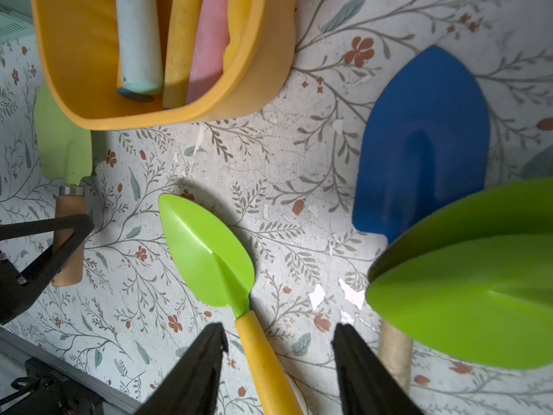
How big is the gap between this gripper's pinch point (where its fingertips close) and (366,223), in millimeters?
78

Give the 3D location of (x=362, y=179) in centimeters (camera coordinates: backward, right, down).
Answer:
(-13.9, 5.2, -1.6)

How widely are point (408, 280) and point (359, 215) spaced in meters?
0.043

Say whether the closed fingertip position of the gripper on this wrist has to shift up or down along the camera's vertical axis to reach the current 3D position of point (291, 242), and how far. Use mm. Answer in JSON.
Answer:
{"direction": "up", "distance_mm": 25}

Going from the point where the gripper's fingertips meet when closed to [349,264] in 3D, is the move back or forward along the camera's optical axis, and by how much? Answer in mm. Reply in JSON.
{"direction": "forward", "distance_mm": 60}

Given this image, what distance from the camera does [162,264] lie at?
0.770ft

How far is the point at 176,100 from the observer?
0.162 meters

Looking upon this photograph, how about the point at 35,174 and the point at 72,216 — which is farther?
the point at 35,174

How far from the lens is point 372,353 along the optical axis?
0.253 feet

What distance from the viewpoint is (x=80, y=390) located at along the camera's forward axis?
341 mm

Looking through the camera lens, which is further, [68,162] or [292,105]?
[68,162]

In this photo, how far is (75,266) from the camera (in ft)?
0.793

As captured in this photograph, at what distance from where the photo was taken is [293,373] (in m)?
0.188

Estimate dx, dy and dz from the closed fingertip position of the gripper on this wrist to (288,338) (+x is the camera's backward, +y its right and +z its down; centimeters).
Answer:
(-8.9, 0.7, 4.7)

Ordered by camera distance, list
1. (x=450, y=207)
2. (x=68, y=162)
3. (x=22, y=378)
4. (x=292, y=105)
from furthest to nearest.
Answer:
(x=22, y=378) > (x=68, y=162) > (x=292, y=105) > (x=450, y=207)

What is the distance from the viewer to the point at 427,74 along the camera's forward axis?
0.120 meters

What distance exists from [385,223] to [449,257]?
36 millimetres

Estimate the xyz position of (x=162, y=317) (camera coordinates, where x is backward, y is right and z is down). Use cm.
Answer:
(-24.7, -11.8, 10.7)

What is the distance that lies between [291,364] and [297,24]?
0.228 metres

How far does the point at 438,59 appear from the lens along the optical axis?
0.386 ft

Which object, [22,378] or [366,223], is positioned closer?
[366,223]

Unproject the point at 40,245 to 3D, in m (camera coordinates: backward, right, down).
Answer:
(-0.338, -0.335, 0.051)

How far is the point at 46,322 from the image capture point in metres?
0.368

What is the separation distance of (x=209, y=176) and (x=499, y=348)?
0.207 metres

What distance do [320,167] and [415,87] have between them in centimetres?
6.6

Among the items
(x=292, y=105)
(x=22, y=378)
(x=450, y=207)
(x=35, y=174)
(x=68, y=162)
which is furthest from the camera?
(x=22, y=378)

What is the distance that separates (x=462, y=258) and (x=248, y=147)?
143 millimetres
